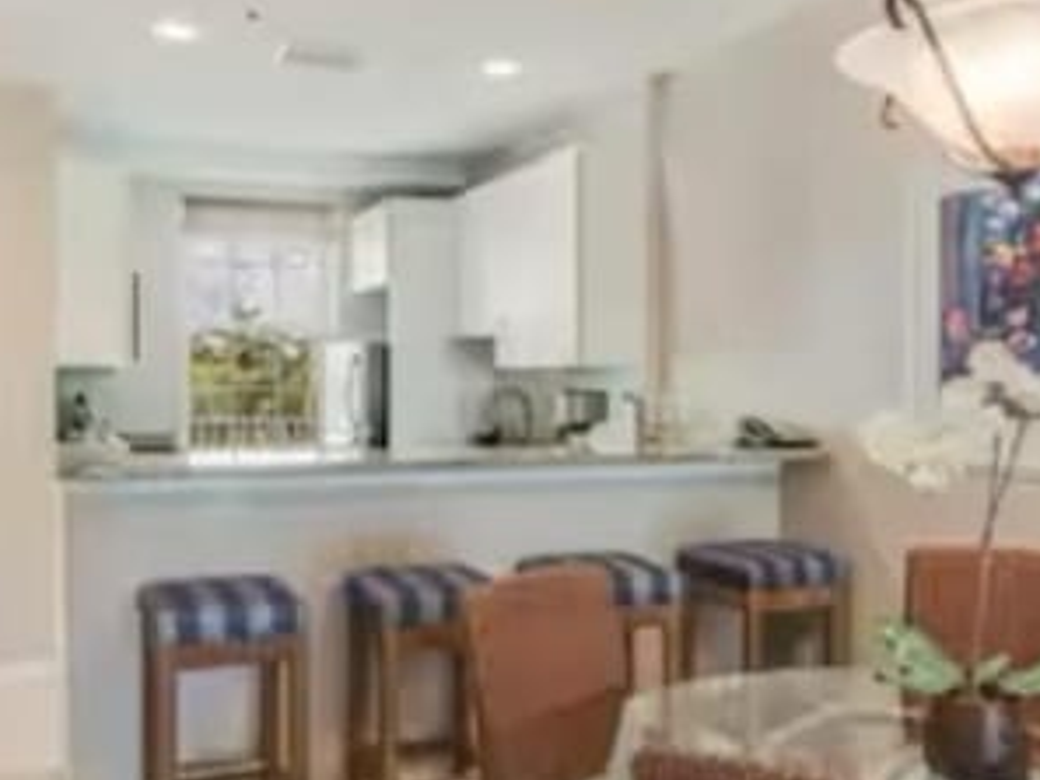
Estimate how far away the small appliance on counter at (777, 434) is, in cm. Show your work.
Edge pixels: (735, 435), (819, 439)
Actual size ~ 28.5 cm
Apparent size = sqrt((819 - 735)**2 + (439 - 435)**2) = 84 px
Focal length ~ 1300 px
Depth = focal length * actual size / apparent size = 1300 * 28.5 / 84 = 441.1 cm
